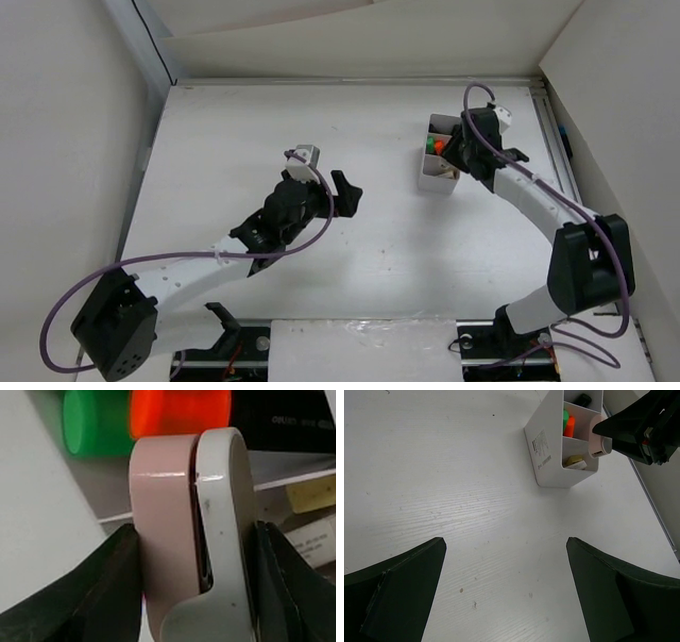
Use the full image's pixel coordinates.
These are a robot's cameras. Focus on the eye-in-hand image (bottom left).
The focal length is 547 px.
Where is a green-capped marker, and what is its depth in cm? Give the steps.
Pixel: (94, 418)
Edge pixels: (60, 420), (127, 416)
Span in the image = sqrt((127 - 60)^2 + (420 - 416)^2) = 67 px
Physical span ≈ 2.2 cm
Depth = focal length * physical span / span in the image = 547 * 2.2 / 67 = 18.0 cm
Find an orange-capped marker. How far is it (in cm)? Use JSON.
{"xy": [179, 399], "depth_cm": 18.3}
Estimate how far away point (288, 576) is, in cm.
10.2
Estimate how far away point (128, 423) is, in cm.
18.7
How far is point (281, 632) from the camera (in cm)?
9.0
